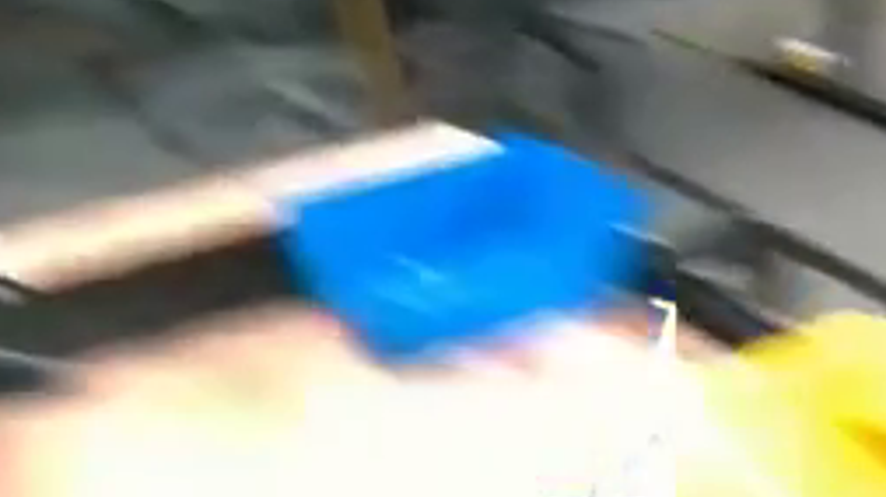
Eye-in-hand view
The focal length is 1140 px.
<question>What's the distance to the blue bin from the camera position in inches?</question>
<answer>21.3 in</answer>
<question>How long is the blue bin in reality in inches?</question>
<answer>6.8 in</answer>
